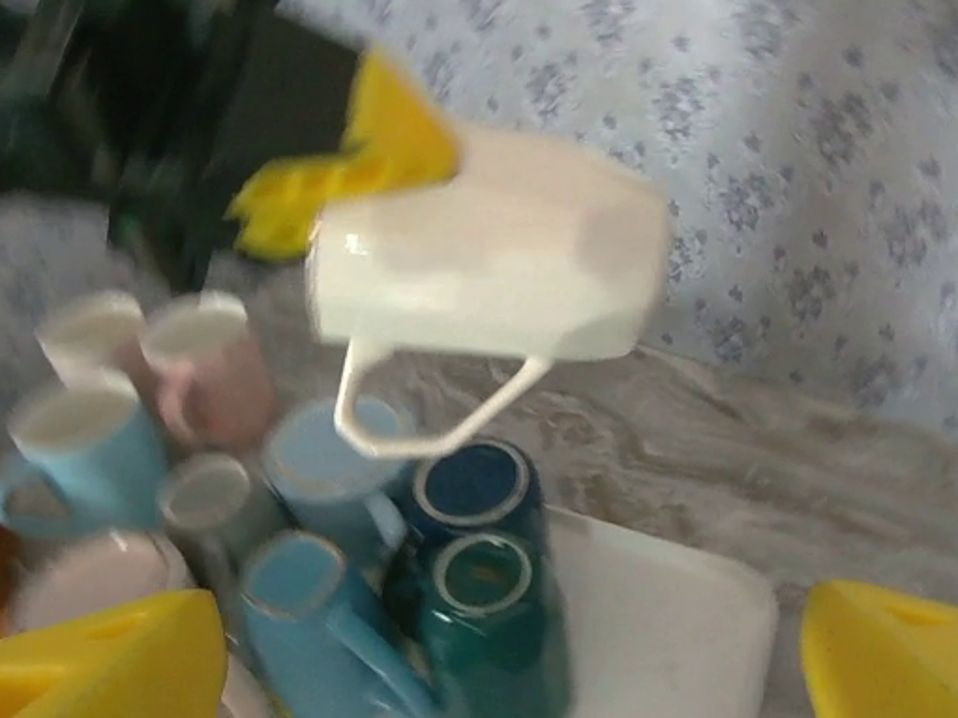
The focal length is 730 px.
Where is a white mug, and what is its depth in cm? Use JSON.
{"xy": [533, 259], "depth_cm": 22.1}
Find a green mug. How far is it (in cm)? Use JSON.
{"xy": [492, 619], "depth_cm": 34.4}
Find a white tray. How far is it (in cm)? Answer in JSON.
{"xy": [672, 623], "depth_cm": 45.2}
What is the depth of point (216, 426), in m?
0.587
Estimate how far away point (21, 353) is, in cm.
69.0
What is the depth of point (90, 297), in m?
0.730
